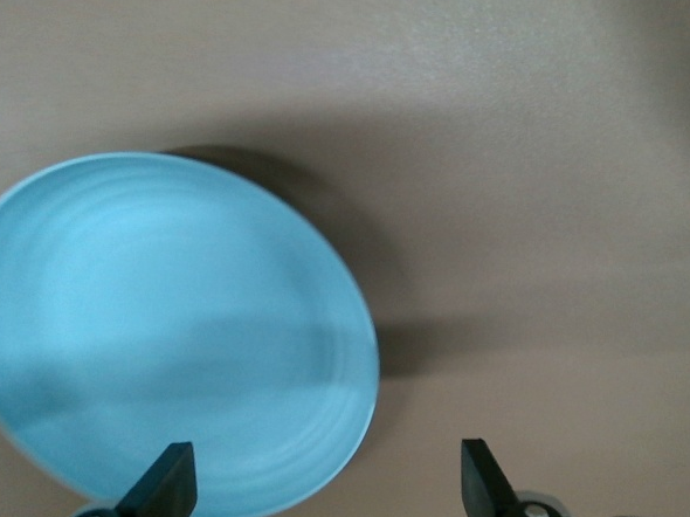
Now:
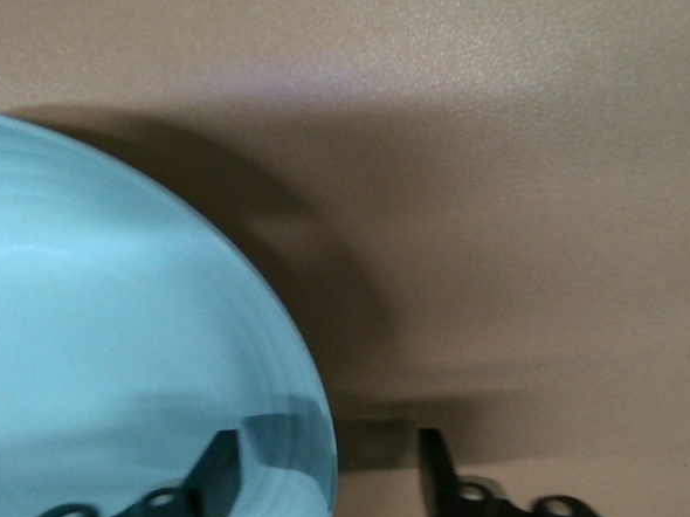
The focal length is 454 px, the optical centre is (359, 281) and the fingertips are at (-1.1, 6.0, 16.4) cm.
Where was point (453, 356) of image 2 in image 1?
[450, 287]
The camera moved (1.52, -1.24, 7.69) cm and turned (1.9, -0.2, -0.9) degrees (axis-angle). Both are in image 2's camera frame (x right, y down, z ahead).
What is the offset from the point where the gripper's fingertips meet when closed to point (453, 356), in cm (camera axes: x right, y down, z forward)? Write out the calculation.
Match in image 1: (450, 287)
Lens distortion: small
Without the rotation = (450, 287) rotated by (-1.9, 0.2, 0.9) degrees = (452, 304)
Parallax in y = 304 - 356 = -52 px
Pixels from centre = 304 - 281 = 23 px
Depth = (focal length · move down - pixels from centre · move ahead) / parallax = (454 · (-1.24) - 23 · 7.69) / (-52) = (-562.96 - 176.87) / (-52) = -739.83 / (-52) = 14.2 cm
Right of the camera = (x - centre x) · depth / focal length = (453 - 359) · 14.2 / 454 = 2.9 cm
Down from the camera = (y - centre y) · depth / focal length = (356 - 281) · 14.2 / 454 = 2.3 cm
From the fingertips = (right, down, depth) - fingertips = (2.9, 2.3, 14.2) - (-1.1, 6.0, 16.4) = (4.0, -3.7, -2.2) cm
Would the fingertips close on that exact spot? no
